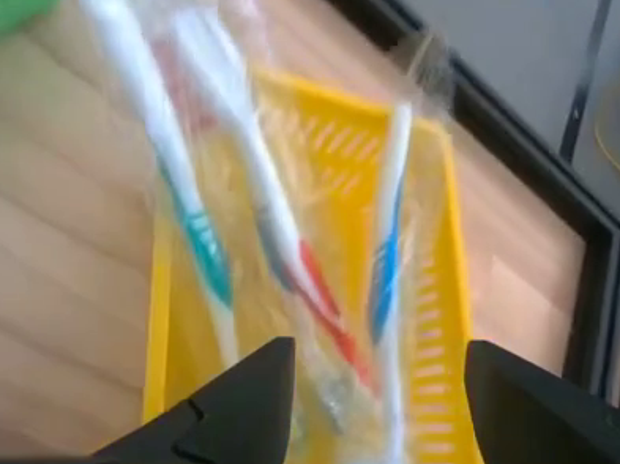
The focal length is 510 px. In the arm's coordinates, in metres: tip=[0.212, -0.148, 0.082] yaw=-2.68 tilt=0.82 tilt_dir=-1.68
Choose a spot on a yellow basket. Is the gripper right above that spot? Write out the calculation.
Yellow basket: pixel (450, 267)
Going straight down, the gripper lands at: (233, 390)
Offset right in the image ~ 0.065 m
Offset up in the image ~ 0.045 m
Image right, in the arm's axes = (cos(yaw), sin(yaw)) = (cos(-2.68), sin(-2.68)) = (-0.895, -0.445)
Image up, in the arm's axes = (-sin(yaw), cos(yaw)) = (0.445, -0.895)
Move = offset right * image right + offset up * image up = 0.065 * (-0.895, -0.445) + 0.045 * (0.445, -0.895) = (-0.038, -0.069) m
Target = tip + move = (0.212, -0.148) + (-0.038, -0.069) = (0.174, -0.217) m
Length of the move = sqrt((-0.038)**2 + (-0.069)**2) = 0.079 m
Lined up (within 0.02 m)? 0.079 >= 0.02, so no
